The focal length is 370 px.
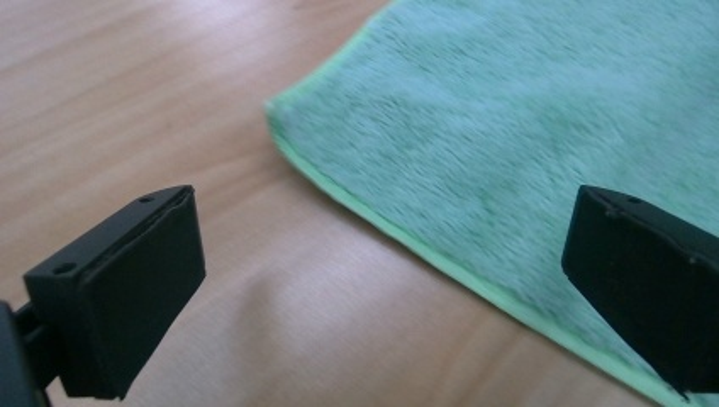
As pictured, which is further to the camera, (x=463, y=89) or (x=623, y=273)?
(x=463, y=89)

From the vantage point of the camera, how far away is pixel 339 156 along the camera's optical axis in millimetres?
144

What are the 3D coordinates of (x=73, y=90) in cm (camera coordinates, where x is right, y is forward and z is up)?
(-12.5, 16.0, 4.9)

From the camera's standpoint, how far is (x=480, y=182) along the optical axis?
0.457 ft

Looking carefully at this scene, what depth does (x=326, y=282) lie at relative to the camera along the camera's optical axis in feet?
0.404

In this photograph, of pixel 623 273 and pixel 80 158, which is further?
pixel 80 158

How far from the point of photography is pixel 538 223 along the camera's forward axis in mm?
132

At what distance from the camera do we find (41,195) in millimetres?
137

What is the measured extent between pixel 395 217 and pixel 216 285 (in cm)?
6.6

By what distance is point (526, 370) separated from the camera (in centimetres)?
11.1

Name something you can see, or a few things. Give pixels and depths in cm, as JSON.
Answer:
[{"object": "cloth", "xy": [528, 128], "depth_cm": 15.0}]

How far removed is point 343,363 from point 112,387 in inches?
2.61

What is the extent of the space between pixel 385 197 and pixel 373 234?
1.5cm

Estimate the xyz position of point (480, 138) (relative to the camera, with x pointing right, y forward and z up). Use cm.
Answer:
(4.9, 14.8, 2.6)

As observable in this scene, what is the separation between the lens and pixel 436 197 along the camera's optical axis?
0.136m

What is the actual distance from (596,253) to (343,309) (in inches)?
2.89

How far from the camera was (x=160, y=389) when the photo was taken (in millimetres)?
109

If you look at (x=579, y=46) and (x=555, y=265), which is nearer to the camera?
(x=555, y=265)
